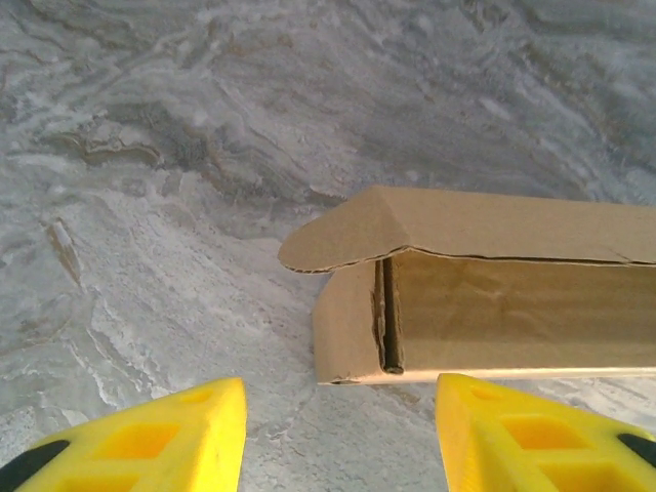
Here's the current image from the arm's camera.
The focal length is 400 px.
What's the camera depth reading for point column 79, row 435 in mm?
Around 66mm

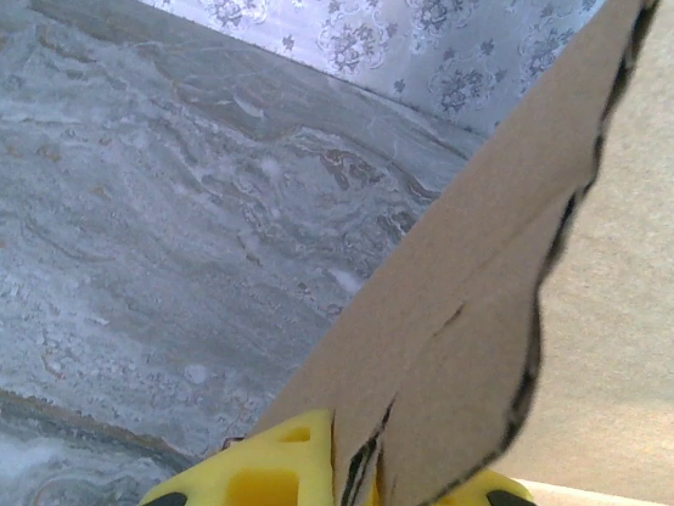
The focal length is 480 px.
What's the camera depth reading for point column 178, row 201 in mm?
Around 296mm

